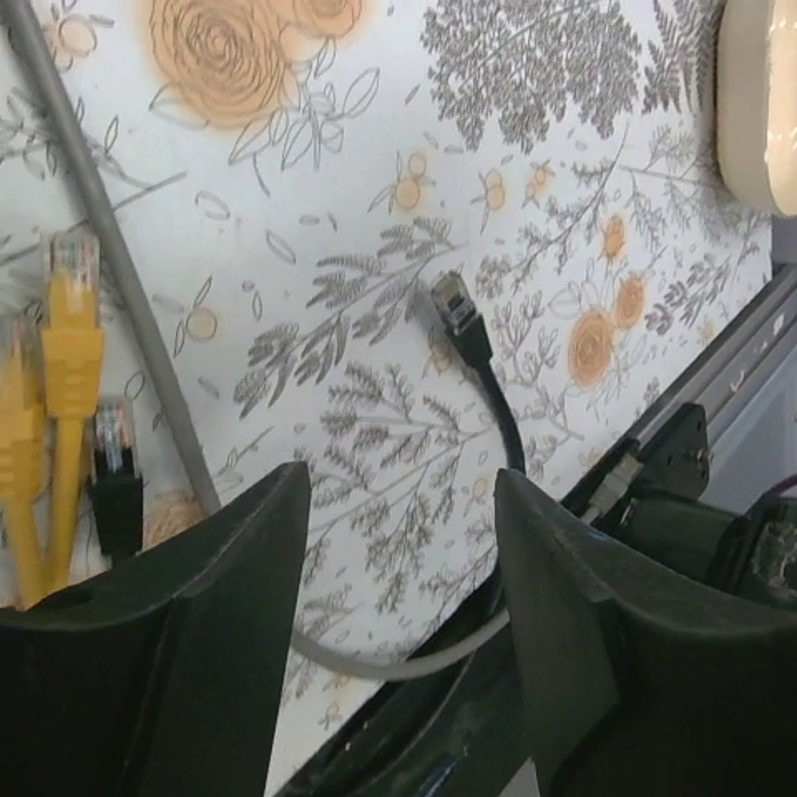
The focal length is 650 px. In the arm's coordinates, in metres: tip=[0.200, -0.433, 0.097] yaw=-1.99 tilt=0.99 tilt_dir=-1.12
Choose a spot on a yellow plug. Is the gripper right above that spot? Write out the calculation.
Yellow plug: at (10, 414)
Going straight down, the gripper lands at: (235, 432)
Offset right in the image ≈ -0.063 m
Offset up in the image ≈ 0.016 m
Image right, in the arm's axes = (cos(yaw), sin(yaw)) = (cos(-1.99), sin(-1.99)) = (-0.407, -0.913)
Image up, in the arm's axes = (-sin(yaw), cos(yaw)) = (0.913, -0.407)
Move = offset right × image right + offset up × image up = -0.063 × (-0.407, -0.913) + 0.016 × (0.913, -0.407) = (0.040, 0.051) m
New position = tip + move = (0.200, -0.433) + (0.040, 0.051) = (0.240, -0.382) m
Length of the move = √(0.040² + 0.051²) = 0.065 m
Lined up (within 0.02 m)? 0.065 ≥ 0.02, so no
